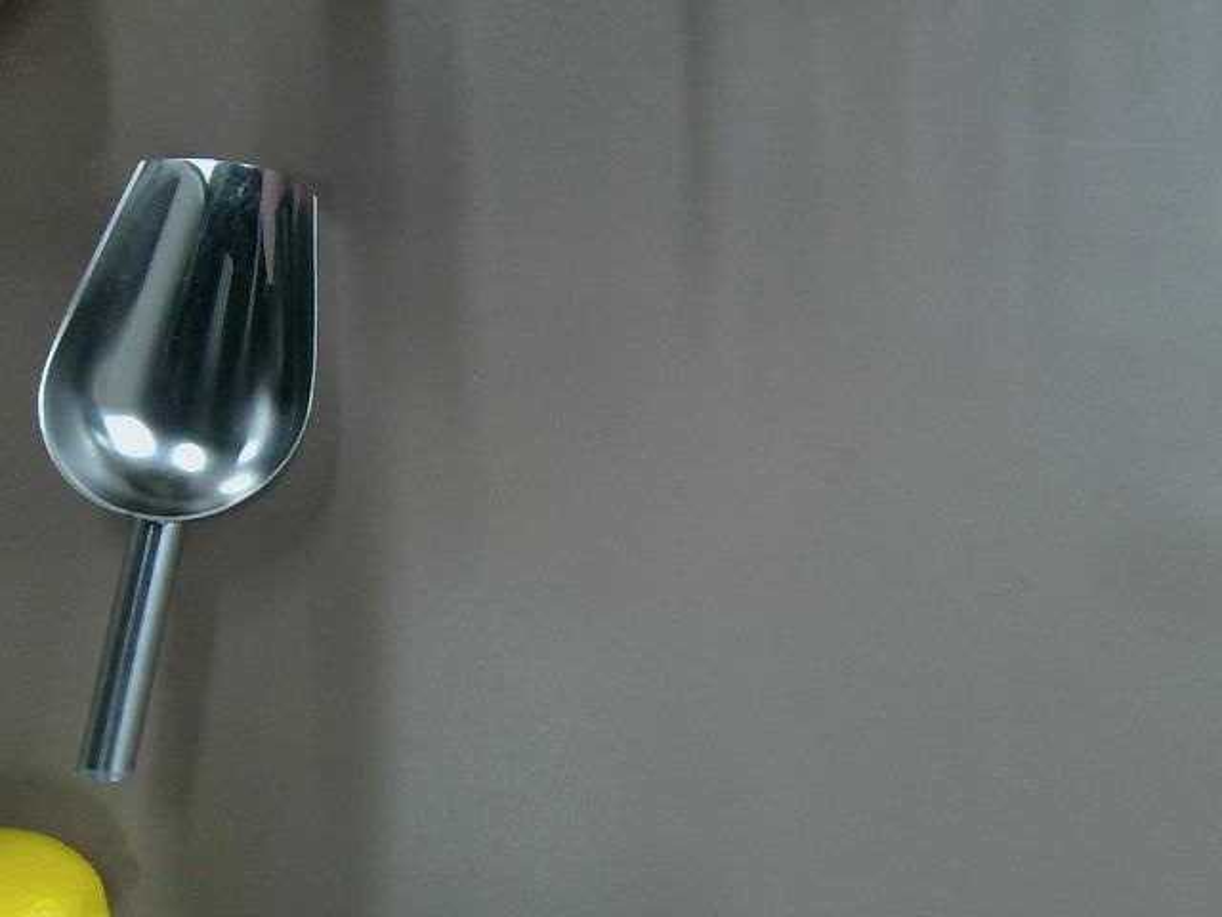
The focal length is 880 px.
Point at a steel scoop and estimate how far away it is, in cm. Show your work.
Pixel: (182, 344)
Endpoints: (36, 405), (242, 501)
Span in pixels = √((242 - 36)² + (501 - 405)²) = 227 px
Real span ≈ 8.0 cm
Distance from the camera = focal length × real span / span in pixels = 880 × 8.0 / 227 = 31.0 cm
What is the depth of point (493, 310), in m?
0.37
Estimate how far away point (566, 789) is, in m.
0.39
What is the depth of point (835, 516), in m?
0.39
